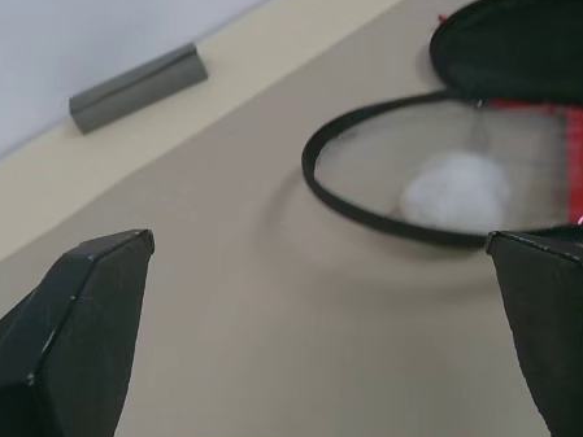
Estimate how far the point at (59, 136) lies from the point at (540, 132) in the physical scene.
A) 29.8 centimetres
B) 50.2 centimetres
B) 50.2 centimetres
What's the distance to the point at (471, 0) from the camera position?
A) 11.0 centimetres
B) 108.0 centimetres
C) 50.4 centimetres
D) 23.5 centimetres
C) 50.4 centimetres
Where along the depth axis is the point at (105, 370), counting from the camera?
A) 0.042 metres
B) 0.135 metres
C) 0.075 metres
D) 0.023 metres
C) 0.075 metres
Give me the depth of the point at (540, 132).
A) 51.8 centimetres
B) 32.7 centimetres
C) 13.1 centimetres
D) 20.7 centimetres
B) 32.7 centimetres
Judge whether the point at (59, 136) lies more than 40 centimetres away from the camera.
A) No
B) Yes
B) Yes
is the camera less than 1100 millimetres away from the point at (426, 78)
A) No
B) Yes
B) Yes
